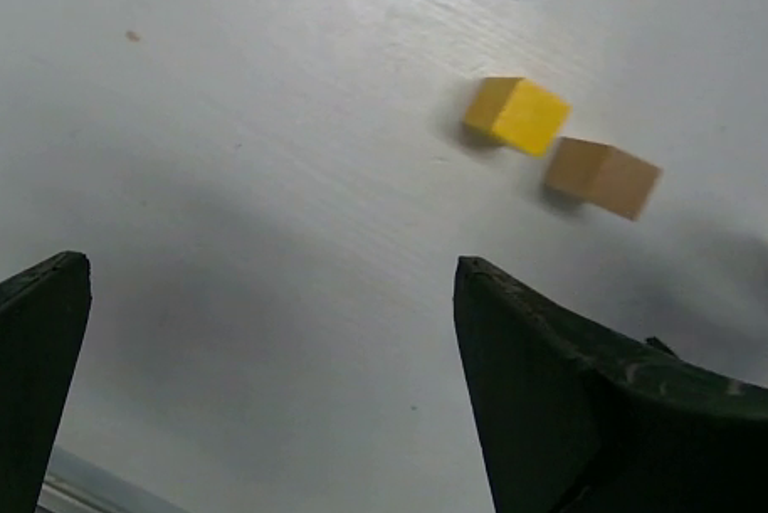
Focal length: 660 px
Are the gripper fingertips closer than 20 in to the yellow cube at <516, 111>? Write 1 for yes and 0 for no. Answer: 1
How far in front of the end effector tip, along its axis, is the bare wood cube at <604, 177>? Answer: Roughly 9.4 cm ahead of the tips.
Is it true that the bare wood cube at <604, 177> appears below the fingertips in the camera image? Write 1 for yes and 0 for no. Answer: 0.
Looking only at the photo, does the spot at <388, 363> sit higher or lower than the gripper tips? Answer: The spot at <388, 363> is lower in the photo.
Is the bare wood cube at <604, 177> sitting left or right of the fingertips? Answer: Right, that's it.
